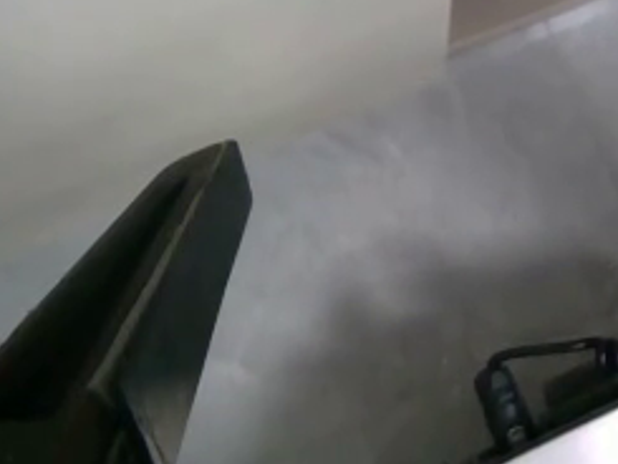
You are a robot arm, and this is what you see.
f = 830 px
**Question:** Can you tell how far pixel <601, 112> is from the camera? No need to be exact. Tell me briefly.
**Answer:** Roughly 73 cm from the viewpoint.

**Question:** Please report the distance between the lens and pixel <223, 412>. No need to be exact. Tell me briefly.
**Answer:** It's about 75 cm away.

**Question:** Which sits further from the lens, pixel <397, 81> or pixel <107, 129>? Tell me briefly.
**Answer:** It would be pixel <397, 81>.

